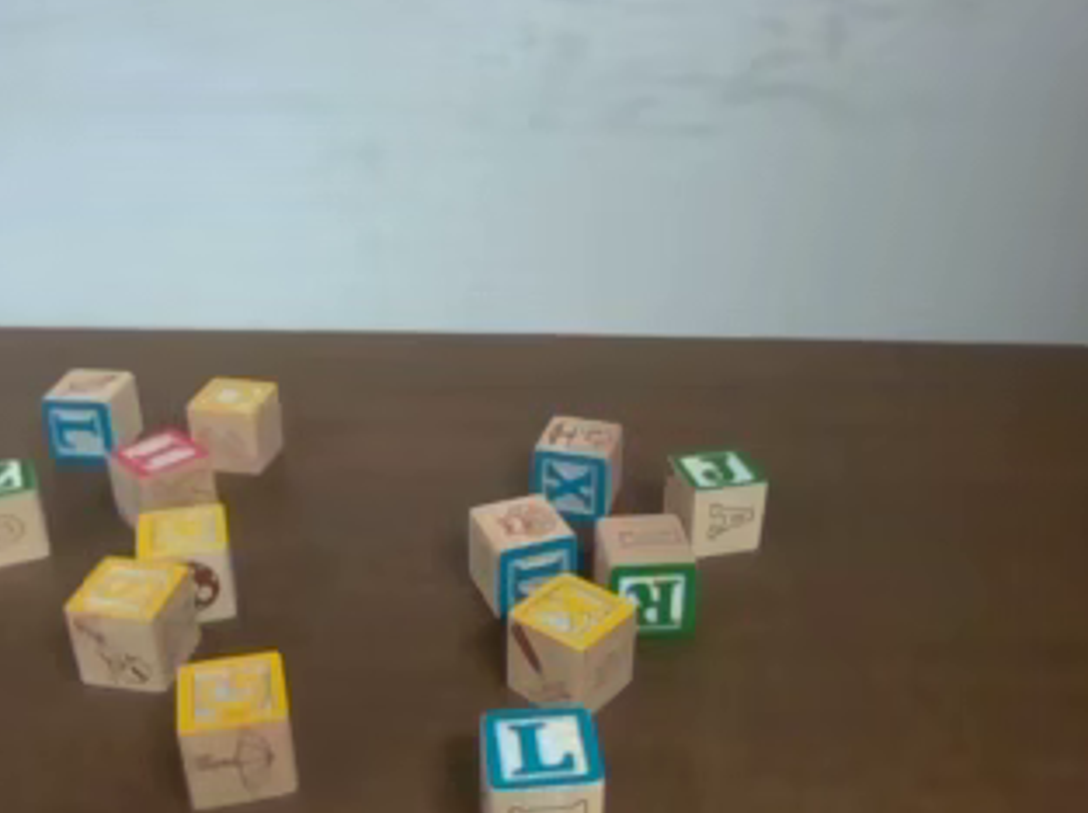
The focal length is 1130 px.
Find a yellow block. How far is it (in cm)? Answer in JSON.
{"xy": [231, 686], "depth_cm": 32.9}
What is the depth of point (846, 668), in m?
0.385
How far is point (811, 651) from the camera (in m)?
0.393
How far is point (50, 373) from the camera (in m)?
0.593
